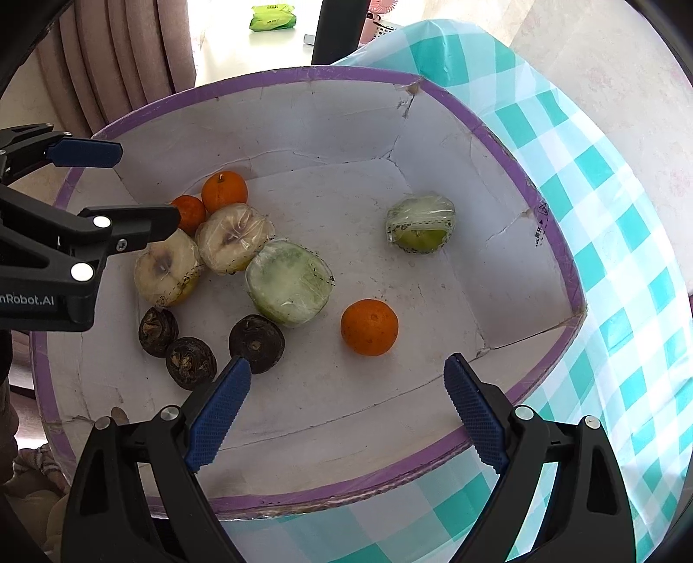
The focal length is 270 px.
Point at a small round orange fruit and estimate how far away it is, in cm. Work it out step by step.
Location: (369, 323)
Edge pixels: (341, 327), (398, 327)
Size in the image = 398 − 341 = 57 px
Real size ≈ 4.1 cm
Depth = focal length × real size / size in the image = 270 × 4.1 / 57 = 19.4 cm
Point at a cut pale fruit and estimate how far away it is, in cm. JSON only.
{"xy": [167, 270], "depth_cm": 16.9}
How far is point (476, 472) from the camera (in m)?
0.179
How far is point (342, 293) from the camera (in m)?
0.221
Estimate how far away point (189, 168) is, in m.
0.204
